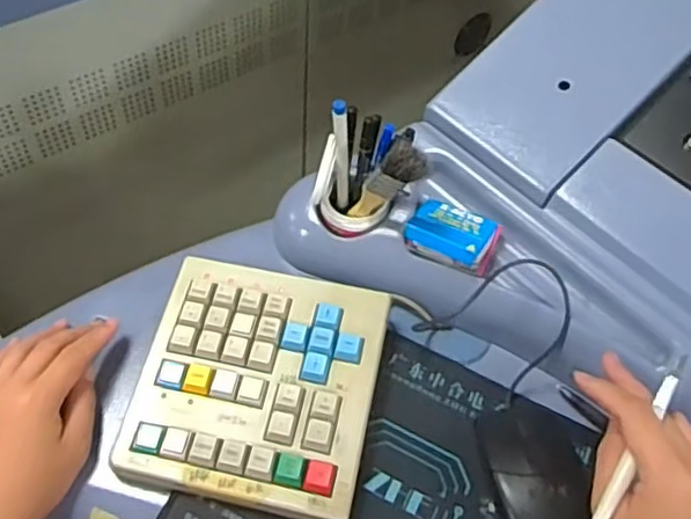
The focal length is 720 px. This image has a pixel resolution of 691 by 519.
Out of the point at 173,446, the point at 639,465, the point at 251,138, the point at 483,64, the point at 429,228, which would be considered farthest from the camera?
the point at 251,138

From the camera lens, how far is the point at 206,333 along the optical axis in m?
0.51

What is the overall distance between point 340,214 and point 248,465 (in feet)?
0.64

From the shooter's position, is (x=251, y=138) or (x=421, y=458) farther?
(x=251, y=138)

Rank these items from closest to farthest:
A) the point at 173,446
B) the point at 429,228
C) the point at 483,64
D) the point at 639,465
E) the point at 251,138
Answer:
the point at 639,465
the point at 173,446
the point at 429,228
the point at 483,64
the point at 251,138

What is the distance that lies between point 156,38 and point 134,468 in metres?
0.62

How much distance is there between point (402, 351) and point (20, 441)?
0.869 feet

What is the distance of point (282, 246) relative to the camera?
588 mm

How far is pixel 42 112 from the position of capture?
0.89 meters

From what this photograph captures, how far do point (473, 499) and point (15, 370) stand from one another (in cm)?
31.5

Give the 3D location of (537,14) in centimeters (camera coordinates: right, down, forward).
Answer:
(16.0, -20.4, 58.8)

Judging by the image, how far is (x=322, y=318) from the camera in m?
0.52

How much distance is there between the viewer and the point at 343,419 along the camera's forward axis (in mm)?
481

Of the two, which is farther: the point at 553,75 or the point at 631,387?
the point at 553,75

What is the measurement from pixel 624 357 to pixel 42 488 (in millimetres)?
390

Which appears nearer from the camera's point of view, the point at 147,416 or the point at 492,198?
the point at 147,416

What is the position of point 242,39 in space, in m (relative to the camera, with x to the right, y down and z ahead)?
(-0.149, -0.318, 1.014)

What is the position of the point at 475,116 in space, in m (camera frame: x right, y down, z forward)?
(0.104, -0.115, 0.573)

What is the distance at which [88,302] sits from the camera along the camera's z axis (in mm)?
562

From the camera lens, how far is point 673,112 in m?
0.54

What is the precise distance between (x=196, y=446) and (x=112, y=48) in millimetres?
606

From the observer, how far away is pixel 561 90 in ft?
1.84

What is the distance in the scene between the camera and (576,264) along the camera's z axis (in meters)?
0.53
